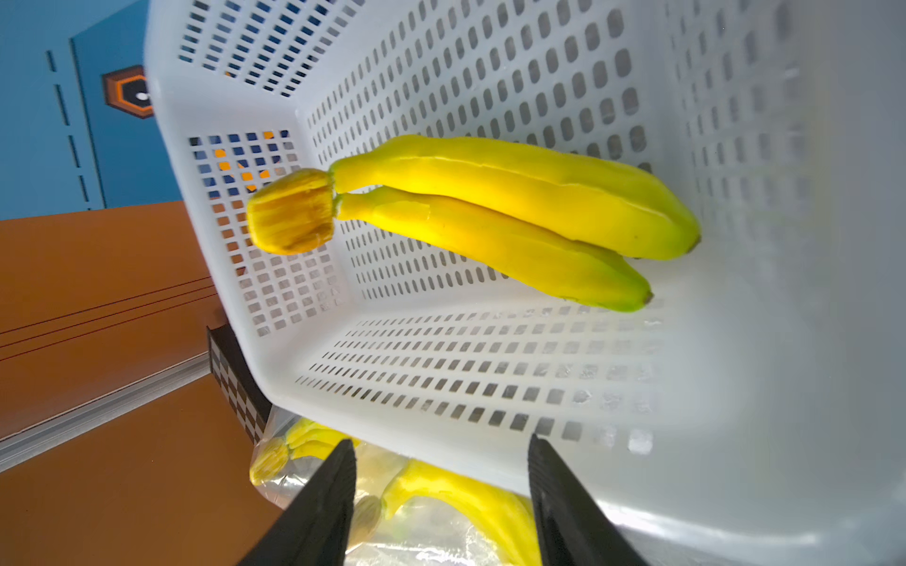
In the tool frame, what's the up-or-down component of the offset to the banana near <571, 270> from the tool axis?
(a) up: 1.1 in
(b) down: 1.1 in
a
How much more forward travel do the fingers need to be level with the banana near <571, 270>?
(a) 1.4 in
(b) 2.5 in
b
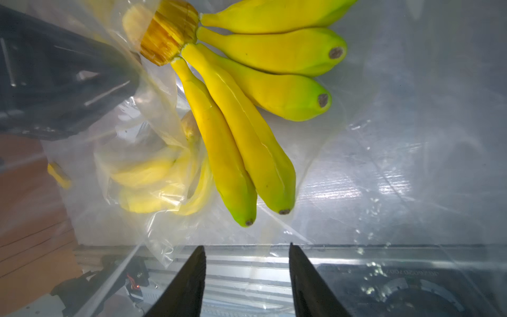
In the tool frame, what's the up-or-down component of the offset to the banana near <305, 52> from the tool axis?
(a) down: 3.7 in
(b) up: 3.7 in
b
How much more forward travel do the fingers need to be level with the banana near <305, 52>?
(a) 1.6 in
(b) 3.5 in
b
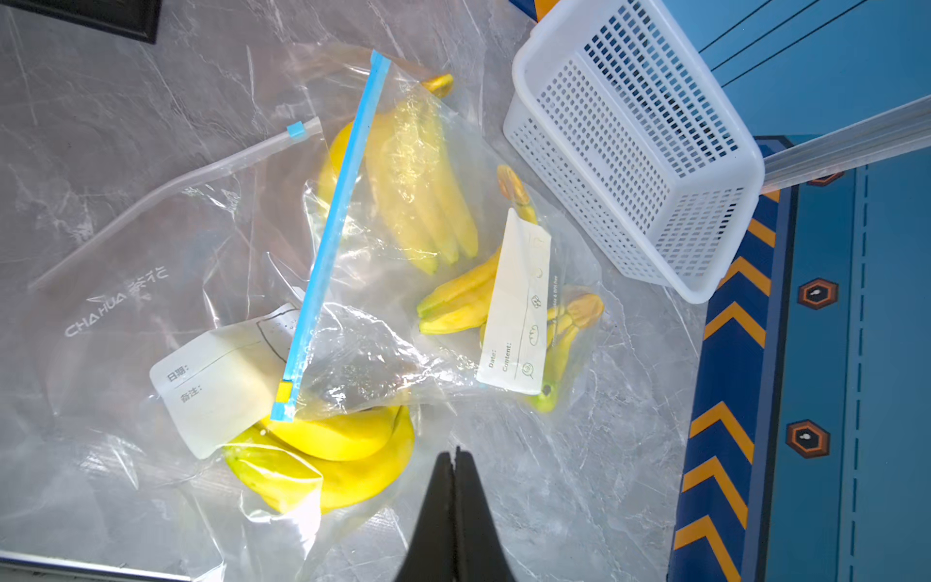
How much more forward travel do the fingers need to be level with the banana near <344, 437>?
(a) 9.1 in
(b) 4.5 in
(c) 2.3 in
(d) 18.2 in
b
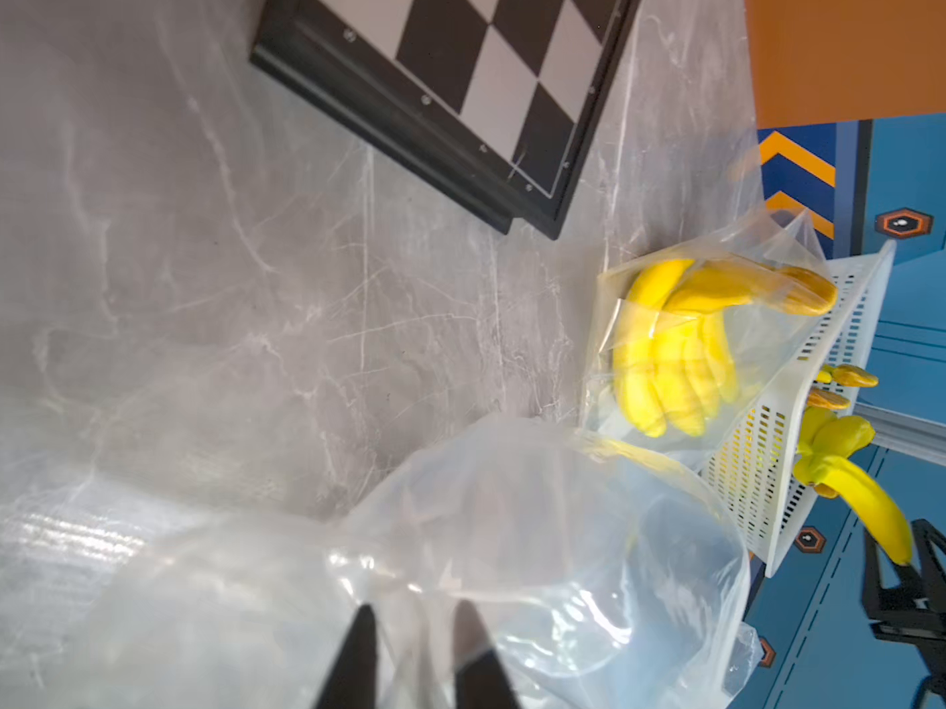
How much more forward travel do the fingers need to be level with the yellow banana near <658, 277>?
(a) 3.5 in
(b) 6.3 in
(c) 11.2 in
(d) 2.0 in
c
